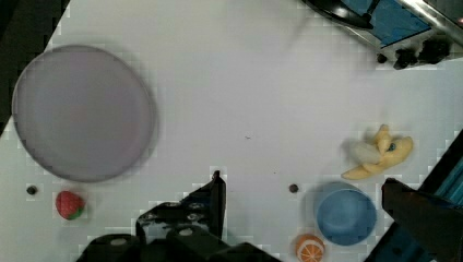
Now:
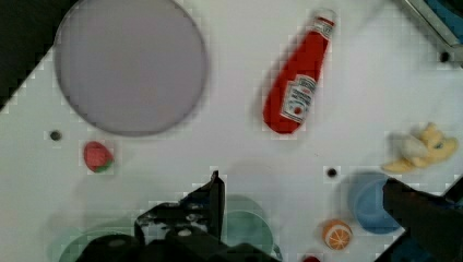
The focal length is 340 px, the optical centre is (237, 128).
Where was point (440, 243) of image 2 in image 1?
on the gripper
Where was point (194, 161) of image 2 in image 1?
[266, 139]
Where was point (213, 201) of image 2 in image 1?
on the gripper
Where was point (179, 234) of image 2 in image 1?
on the gripper
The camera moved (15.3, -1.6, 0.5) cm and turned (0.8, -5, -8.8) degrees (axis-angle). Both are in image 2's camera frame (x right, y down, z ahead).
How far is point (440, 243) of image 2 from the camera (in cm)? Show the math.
Match in image 1: it moves with the camera, so can't triangulate
Estimated depth ≈ 12.7 cm
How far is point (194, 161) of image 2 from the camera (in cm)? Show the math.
Match in image 1: (266, 139)
Lens distortion: small
Without the rotation = (266, 139) rotated by (-0.8, 5, 8.8) degrees = (294, 151)
Disparity in x = 294 - 194 = 100 px
Pixels from centre = 294 - 237 = 57 px
Depth = (focal length × move right - pixels from centre × move ahead) / disparity = (340 × 15.3 - 57 × 0.5) / 100 = (5202 - 28.5) / 100 = 5173.5 / 100 = 51.7 cm
